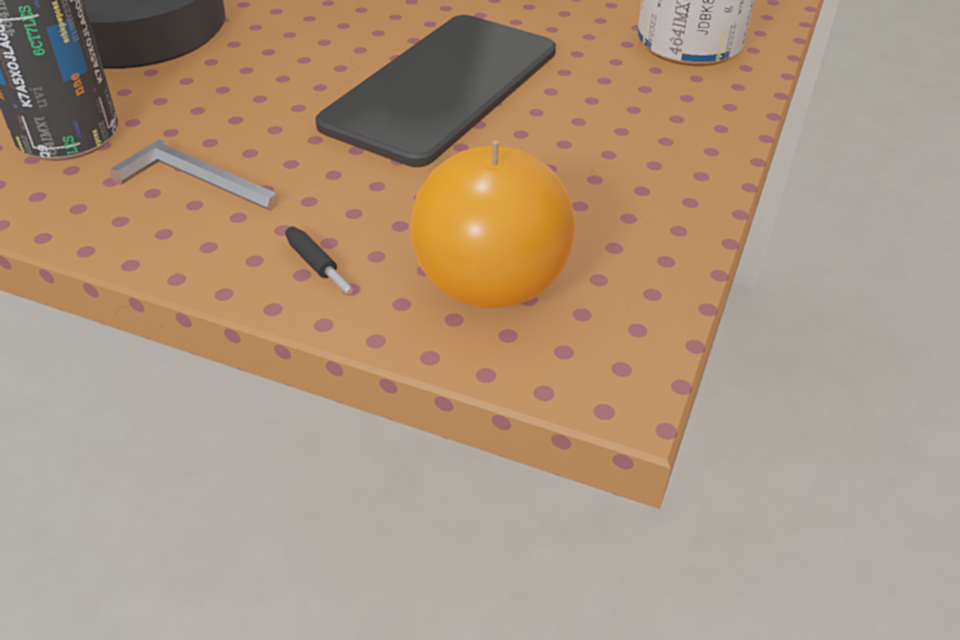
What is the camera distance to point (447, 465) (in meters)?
1.169

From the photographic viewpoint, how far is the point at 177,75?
21.52 inches

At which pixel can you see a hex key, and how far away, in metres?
(193, 170), 0.467 metres

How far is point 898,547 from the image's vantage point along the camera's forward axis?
109.3cm

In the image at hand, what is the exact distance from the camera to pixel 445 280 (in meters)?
0.378

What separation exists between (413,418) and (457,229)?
82 mm

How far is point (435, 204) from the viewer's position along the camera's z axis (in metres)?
0.370

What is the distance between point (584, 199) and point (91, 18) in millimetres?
299

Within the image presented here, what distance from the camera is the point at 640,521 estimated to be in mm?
1113

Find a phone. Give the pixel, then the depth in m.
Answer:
(436, 90), 0.523 m

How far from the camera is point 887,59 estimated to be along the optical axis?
1.961 metres

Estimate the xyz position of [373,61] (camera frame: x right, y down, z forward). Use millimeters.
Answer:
(-64, -156, 563)

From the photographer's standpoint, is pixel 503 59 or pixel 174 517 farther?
pixel 174 517

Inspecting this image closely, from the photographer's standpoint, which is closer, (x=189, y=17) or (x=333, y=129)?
(x=333, y=129)

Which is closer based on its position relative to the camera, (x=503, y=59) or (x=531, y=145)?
(x=531, y=145)

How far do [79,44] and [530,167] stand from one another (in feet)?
0.780

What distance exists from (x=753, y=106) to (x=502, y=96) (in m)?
0.143

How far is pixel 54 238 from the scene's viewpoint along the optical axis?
0.435 metres

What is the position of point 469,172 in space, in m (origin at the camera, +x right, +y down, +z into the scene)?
(-0.004, -0.059, 0.370)
